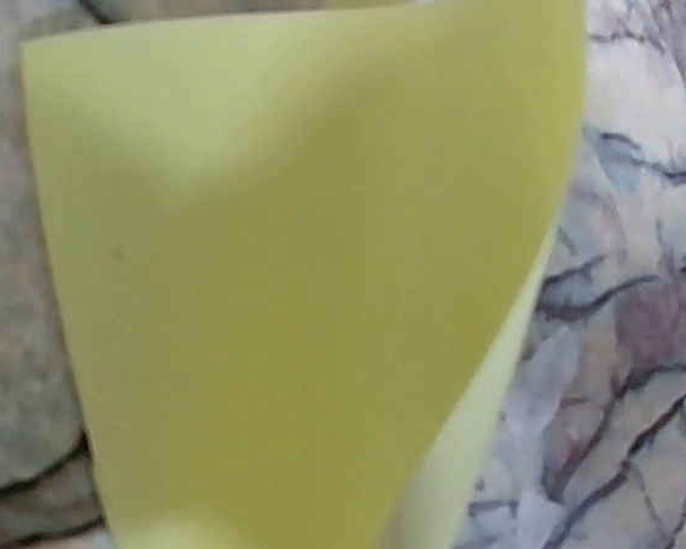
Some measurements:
From the lens, the surface at x=663, y=93 is about 21.8cm away.
The pale yellow paper plane seen at x=295, y=290 lies at a distance from the surface at x=684, y=175 of about 15.3cm.
From the lens, the pale yellow paper plane seen at x=295, y=290 is about 12.6cm away.
Measured from the camera, the surface at x=286, y=209 is 12.4cm away.
Between the surface at x=345, y=187 and the surface at x=684, y=175, the lens is nearest to the surface at x=345, y=187.
The Euclidean distance from the surface at x=345, y=187 to the surface at x=663, y=93 measures 13.3cm.
The 3D distance between the surface at x=102, y=303 and the surface at x=387, y=7 comes to 6.8cm.
From the lens, the surface at x=102, y=303 is about 10.9cm away.
